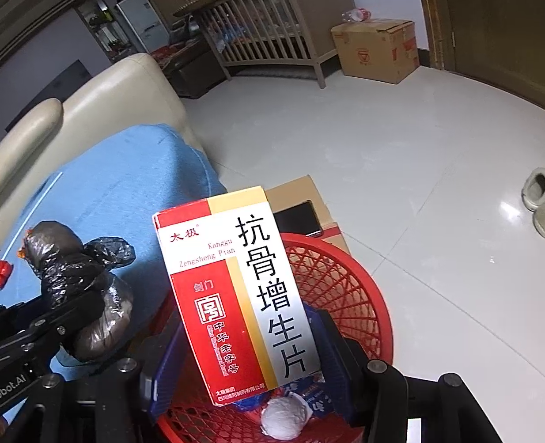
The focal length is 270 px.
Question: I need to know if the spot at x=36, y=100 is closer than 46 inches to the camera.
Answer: nope

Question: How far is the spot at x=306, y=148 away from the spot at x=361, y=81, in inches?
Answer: 30.9

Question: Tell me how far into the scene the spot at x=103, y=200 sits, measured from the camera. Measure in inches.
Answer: 15.3

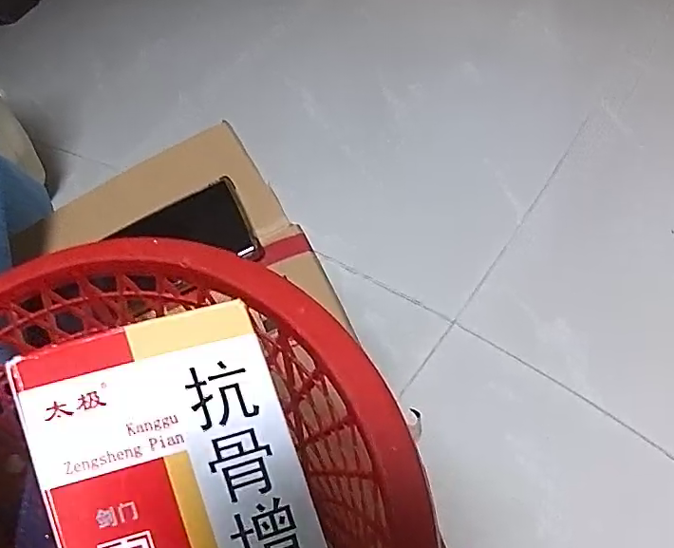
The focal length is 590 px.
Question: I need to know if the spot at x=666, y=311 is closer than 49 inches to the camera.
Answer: yep

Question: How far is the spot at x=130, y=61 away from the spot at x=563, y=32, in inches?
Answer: 44.0

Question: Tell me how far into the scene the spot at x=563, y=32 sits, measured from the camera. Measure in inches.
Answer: 45.6

